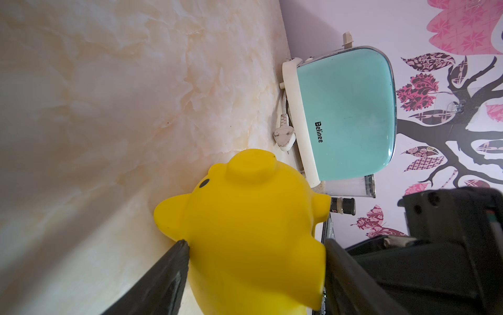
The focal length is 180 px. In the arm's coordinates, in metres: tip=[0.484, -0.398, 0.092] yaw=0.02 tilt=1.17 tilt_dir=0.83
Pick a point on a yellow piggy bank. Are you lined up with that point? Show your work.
Yellow piggy bank: at (244, 207)
Where the gripper would land if lowered straight down: (253, 250)
Error right in the image ≈ -0.007 m
Error up in the image ≈ 0.021 m
Image right, in the arm's axes = (cos(yaw), sin(yaw)) = (cos(0.02), sin(0.02)) = (1.000, 0.020)
Image up, in the arm's axes = (-sin(yaw), cos(yaw)) = (-0.020, 1.000)
Move = error right * image right + error up * image up = -0.007 * (1.000, 0.020) + 0.021 * (-0.020, 1.000) = (-0.007, 0.021) m
Goal = tip + move = (0.484, -0.398) + (-0.007, 0.021) = (0.477, -0.377) m
Length of the move = sqrt((-0.007)^2 + 0.021^2) = 0.022 m
Lined up (within 0.02 m)? 0.022 >= 0.02, so no
